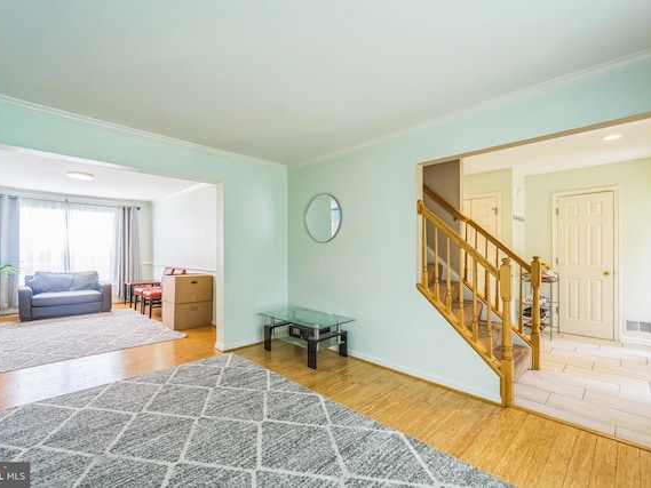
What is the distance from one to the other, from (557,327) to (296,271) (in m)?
3.93

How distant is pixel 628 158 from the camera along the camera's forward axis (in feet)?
13.8

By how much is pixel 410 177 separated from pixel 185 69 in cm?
209

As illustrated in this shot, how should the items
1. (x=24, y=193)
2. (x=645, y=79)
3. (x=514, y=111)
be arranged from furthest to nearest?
1. (x=24, y=193)
2. (x=514, y=111)
3. (x=645, y=79)

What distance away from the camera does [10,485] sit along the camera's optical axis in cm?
161

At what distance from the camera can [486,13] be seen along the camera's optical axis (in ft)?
5.27

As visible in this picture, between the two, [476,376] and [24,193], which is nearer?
[476,376]

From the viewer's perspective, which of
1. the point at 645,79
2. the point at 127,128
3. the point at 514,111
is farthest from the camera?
the point at 127,128

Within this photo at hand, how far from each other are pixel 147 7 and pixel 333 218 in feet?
8.73

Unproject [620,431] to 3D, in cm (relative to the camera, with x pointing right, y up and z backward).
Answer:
(196, -125, -220)

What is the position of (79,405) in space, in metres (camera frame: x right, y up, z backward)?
(-1.91, -1.25, -2.43)

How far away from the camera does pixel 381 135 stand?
129 inches

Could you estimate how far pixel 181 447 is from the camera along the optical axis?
1.95m

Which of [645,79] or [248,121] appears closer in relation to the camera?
[645,79]

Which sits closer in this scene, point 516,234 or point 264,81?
point 264,81

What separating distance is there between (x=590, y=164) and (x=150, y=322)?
22.7 ft

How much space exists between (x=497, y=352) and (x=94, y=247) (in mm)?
7772

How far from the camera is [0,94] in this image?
233cm

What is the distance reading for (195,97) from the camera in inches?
96.0

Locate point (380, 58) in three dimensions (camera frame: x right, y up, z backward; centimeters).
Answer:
(33, 114, -198)

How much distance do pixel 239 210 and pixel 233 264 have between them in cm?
67

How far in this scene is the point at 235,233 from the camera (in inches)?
155

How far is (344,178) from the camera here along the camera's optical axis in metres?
3.73
